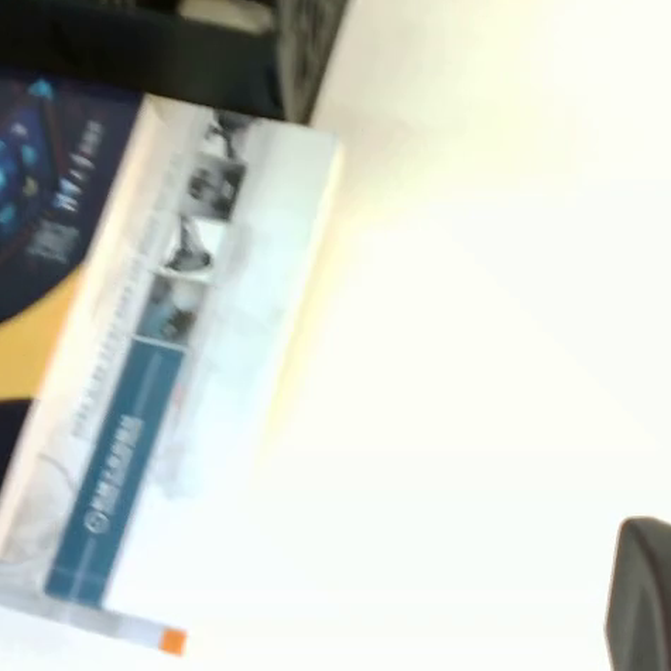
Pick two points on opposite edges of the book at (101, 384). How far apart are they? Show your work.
Physical span ≈ 19.3 cm
Edge pixels: (32, 613), (187, 105)
Span in pixels = √((187 - 32)² + (613 - 105)²) = 531 px
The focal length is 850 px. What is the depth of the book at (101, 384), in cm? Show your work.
Depth = focal length · physical span / span in pixels = 850 · 19.3 / 531 = 30.9 cm
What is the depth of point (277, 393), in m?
0.353
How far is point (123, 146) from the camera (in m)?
0.325
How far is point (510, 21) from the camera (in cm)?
40.1
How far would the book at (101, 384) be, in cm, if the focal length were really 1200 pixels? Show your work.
Depth = focal length · physical span / span in pixels = 1200 · 19.3 / 531 = 43.6 cm
